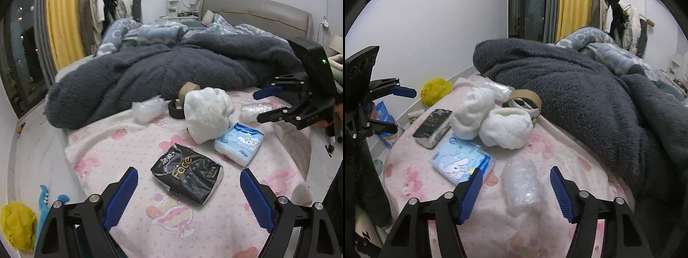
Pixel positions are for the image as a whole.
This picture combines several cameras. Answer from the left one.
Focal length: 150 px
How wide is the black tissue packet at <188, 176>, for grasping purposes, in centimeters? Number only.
7.5
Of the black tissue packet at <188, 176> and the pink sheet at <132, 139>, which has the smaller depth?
black tissue packet
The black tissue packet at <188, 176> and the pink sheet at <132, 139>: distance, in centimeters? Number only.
11.8
